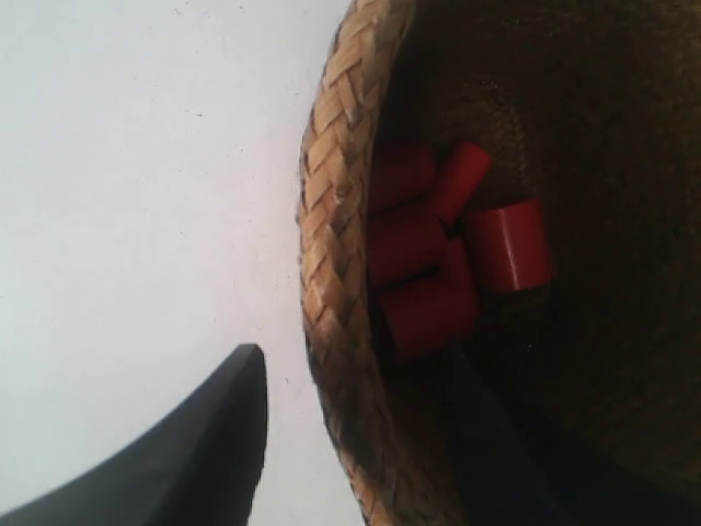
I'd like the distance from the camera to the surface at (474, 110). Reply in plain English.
369 mm.
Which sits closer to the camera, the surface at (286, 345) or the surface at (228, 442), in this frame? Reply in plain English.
That would be the surface at (228, 442).
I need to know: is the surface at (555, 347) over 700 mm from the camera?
no
